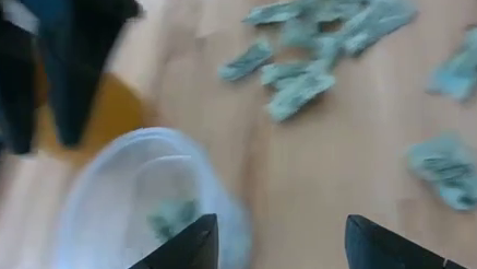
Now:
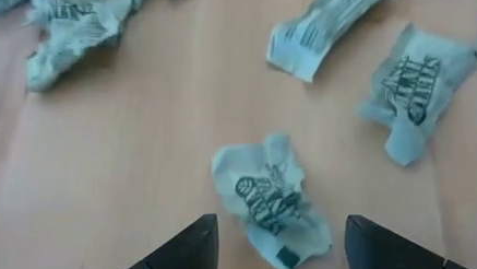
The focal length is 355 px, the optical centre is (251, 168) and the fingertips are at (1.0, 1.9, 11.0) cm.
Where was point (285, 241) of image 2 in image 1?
[462, 192]
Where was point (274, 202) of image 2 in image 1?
[451, 170]
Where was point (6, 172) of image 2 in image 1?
[268, 173]
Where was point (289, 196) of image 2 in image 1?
[460, 167]
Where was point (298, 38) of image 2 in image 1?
[453, 72]
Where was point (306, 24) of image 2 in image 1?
[457, 63]
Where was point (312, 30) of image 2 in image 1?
[463, 66]
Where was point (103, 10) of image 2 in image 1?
[314, 69]
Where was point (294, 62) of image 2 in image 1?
[453, 88]
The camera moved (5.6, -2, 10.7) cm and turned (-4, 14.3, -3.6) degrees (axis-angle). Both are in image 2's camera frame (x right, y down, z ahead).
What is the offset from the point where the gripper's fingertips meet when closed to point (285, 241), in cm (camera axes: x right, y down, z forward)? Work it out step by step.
Same point in image 1: (462, 192)
Lens distortion: too large to triangulate
Depth by eye ≈ 11.8 cm
Right of the camera = (x - centre x) × depth / focal length = (285 - 251) × 11.8 / 355 = 1.1 cm
Down from the camera = (y - centre y) × depth / focal length = (241 - 168) × 11.8 / 355 = 2.4 cm
Offset = (right, down, depth) - fingertips = (1.1, 2.4, 11.8) - (1.0, 1.9, 11.0) = (0.1, 0.5, 0.8) cm
Between the fingers? maybe
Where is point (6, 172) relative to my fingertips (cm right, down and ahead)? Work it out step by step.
Same point in image 1: (268, 173)
Lens distortion: small
With the camera's turn undone = (268, 173) rotated by (4, -14.3, 3.6) degrees = (179, 146)
Parallax in x = 179 - 6 = 173 px
Pixels from centre = 179 - 251 = -72 px
Depth = (focal length × move right - pixels from centre × move ahead) / parallax = (355 × 5.6 - (-72) × 10.7) / 173 = (1988 - (-770.4)) / 173 = 2758.4 / 173 = 15.9 cm
Right of the camera ≈ -11.1 cm
Down from the camera ≈ 0.2 cm
Offset = (right, down, depth) - fingertips = (-11.1, 0.2, 15.9) - (1.0, 1.9, 11.0) = (-12.1, -1.7, 4.9) cm
Between the fingers? no
